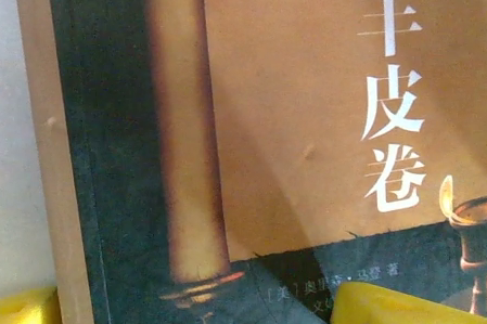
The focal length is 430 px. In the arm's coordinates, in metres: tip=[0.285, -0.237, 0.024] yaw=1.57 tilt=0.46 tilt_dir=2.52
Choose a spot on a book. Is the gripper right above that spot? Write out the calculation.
Book: at (285, 82)
Where the gripper would land: (202, 305)
Gap right in the image ≈ 0.016 m
Gap up in the image ≈ 0.048 m
Image right, in the arm's axes = (cos(yaw), sin(yaw)) = (cos(1.57), sin(1.57)) = (0.001, 1.000)
Image up, in the arm's axes = (-sin(yaw), cos(yaw)) = (-1.000, 0.001)
Move = gap right * image right + gap up * image up = 0.016 * (0.001, 1.000) + 0.048 * (-1.000, 0.001) = (-0.048, 0.016) m
New position = tip + move = (0.285, -0.237) + (-0.048, 0.016) = (0.237, -0.221) m
Length of the move = sqrt((-0.048)^2 + 0.016^2) = 0.051 m
Lined up (within 0.02 m)? 0.051 >= 0.02, so no
